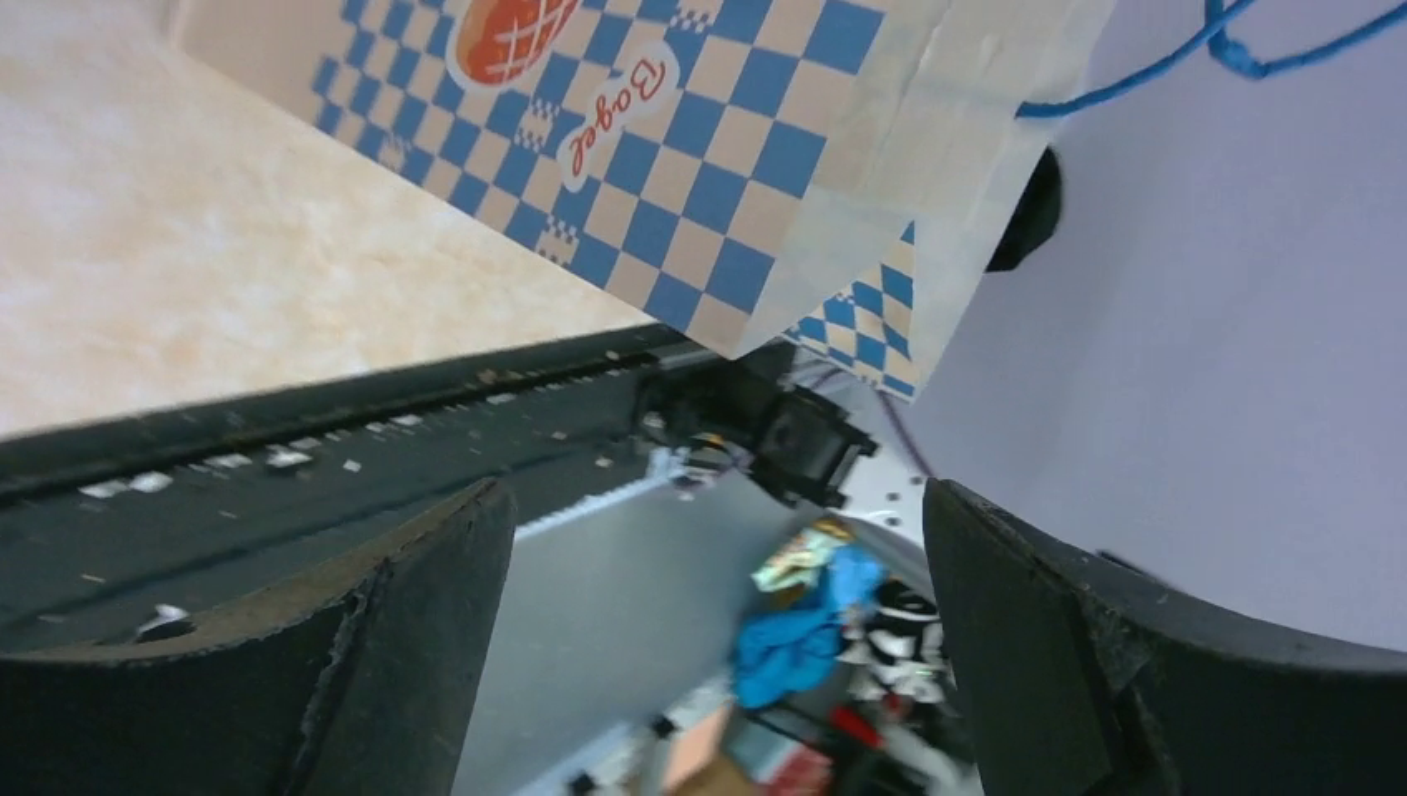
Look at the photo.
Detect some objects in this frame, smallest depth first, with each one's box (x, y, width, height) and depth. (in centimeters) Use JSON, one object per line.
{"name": "blue checkered paper bag", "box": [178, 0, 937, 357], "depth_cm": 14.6}
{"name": "blue cloth", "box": [733, 546, 151, 164], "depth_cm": 95.4}

